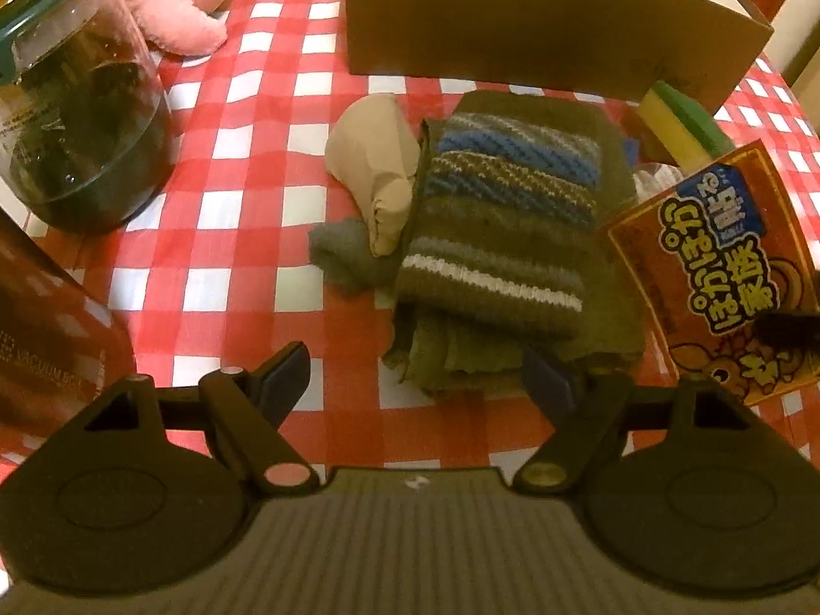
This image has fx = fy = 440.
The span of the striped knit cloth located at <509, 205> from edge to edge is 94 millimetres.
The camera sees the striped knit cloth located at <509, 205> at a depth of 210 millimetres.
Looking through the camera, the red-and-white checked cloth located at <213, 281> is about 234 millimetres away.
